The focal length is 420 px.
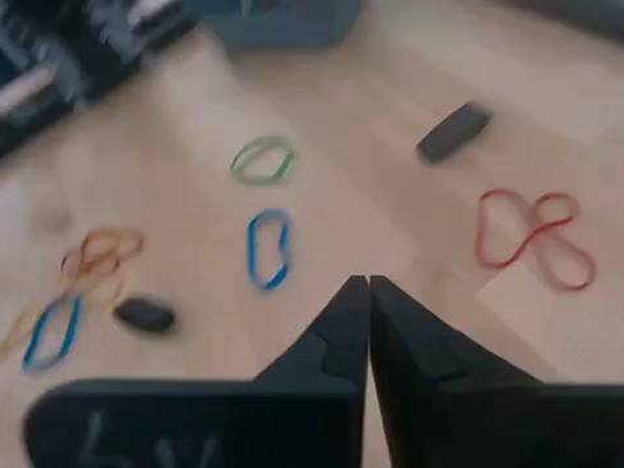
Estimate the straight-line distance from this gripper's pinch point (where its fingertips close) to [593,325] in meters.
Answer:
0.20

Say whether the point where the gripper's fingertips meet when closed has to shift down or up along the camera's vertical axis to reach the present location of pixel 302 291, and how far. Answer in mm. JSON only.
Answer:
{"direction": "down", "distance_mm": 25}

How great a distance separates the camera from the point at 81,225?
1.447 ft

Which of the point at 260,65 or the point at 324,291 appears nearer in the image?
the point at 324,291

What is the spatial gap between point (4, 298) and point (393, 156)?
39.6 cm

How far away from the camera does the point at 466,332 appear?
10.26 inches

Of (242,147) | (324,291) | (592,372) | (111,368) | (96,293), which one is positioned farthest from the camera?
(242,147)

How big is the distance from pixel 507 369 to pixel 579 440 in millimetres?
29

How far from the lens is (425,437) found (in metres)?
0.06

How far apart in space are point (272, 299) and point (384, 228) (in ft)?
0.33

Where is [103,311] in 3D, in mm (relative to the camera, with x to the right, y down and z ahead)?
(-180, 67, 369)

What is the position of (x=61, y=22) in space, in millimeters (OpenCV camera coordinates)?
(-302, -255, 515)

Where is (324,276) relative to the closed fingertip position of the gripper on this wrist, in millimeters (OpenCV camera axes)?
(-5, 13, 207)

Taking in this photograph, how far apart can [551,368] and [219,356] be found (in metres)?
0.22

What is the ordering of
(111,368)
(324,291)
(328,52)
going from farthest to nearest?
1. (328,52)
2. (111,368)
3. (324,291)

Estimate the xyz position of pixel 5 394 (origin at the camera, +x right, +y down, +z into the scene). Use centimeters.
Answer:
(-25.3, 13.3, 35.5)

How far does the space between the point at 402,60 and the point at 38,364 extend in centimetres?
43.0

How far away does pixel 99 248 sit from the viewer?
41.3 centimetres

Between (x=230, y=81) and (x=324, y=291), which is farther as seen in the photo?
(x=230, y=81)

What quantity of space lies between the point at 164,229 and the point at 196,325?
0.11m

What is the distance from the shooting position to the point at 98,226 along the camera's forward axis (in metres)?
0.43

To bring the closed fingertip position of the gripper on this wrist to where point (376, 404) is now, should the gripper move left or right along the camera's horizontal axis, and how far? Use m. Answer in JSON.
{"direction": "right", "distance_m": 0.025}

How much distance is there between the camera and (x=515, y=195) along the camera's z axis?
298 mm

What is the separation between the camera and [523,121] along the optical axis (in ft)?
1.08

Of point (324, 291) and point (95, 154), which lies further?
point (95, 154)

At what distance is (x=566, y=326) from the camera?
243mm

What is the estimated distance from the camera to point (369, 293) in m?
0.10
